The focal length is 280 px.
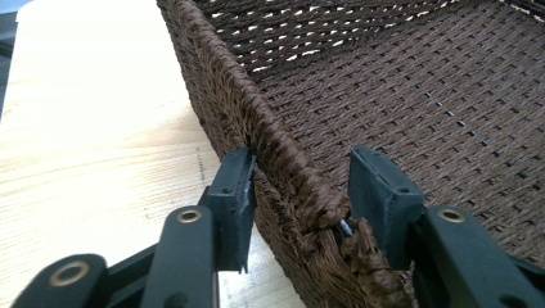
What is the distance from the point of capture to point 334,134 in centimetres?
21.8

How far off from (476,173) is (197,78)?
0.687 feet

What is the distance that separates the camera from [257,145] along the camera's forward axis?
0.320 ft

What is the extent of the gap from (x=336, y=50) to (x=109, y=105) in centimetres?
21.2

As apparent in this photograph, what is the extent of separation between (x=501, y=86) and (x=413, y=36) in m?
0.093

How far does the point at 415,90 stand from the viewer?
24.5cm

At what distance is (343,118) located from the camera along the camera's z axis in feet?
0.741

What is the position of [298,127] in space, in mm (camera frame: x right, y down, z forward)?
(21, -21, 220)

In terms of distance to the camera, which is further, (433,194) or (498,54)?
(498,54)

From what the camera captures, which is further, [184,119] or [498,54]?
[498,54]

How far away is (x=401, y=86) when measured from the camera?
24.7cm

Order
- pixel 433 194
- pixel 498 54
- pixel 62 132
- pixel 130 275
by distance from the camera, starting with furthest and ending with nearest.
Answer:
pixel 498 54 → pixel 62 132 → pixel 433 194 → pixel 130 275

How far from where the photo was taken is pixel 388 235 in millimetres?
76

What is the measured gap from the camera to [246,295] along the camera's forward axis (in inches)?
6.66

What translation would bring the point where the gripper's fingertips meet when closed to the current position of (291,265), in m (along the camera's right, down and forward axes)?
(0.000, 0.051, 0.032)

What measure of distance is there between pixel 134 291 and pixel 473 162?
0.236 meters

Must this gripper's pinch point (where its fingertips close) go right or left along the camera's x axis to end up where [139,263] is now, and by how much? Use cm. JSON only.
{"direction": "left", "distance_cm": 4.1}

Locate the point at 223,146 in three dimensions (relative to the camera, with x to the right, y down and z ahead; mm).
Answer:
(-33, -5, 187)

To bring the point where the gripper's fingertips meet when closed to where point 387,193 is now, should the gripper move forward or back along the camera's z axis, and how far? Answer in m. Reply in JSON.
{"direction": "back", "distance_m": 0.037}

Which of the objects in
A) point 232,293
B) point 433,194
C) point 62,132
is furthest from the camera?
point 62,132

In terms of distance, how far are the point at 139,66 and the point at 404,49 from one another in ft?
0.853

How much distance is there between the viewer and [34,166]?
8.38 inches

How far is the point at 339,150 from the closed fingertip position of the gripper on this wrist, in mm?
105

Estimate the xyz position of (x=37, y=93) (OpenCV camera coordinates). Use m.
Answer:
(-0.213, -0.056, 0.251)

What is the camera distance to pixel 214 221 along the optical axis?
0.241 feet

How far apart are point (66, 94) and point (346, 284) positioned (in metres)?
0.285

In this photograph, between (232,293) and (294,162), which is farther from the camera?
(232,293)
